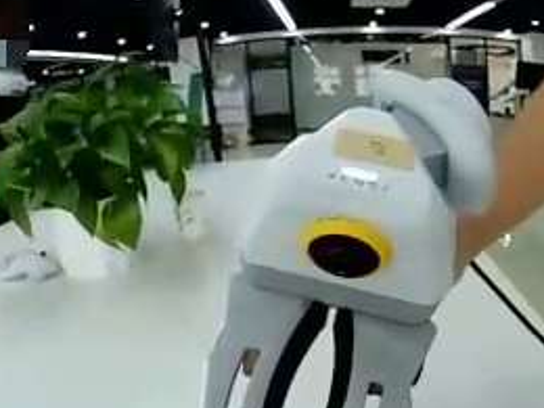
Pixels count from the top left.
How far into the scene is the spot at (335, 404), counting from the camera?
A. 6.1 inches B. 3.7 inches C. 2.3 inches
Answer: A
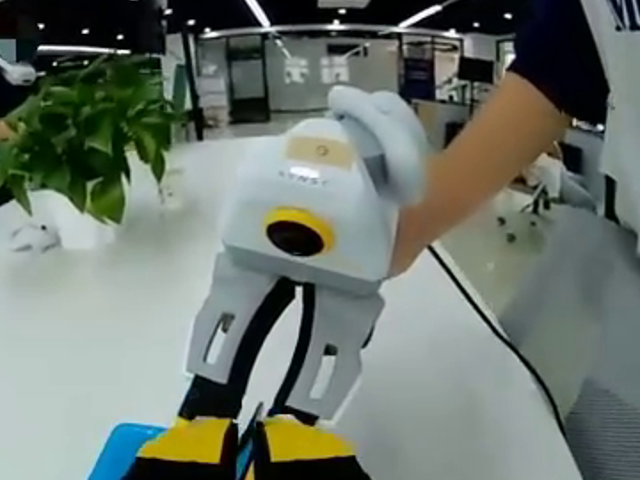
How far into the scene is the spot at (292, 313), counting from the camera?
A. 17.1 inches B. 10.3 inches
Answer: A
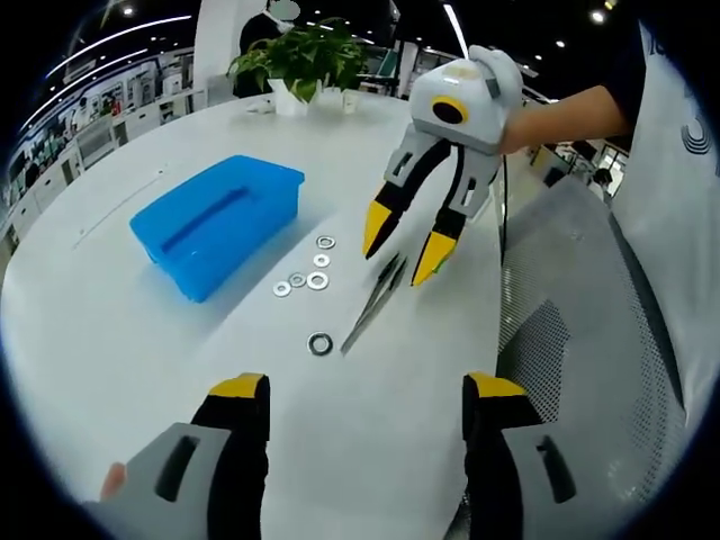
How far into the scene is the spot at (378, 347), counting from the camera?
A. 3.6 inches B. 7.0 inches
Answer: B
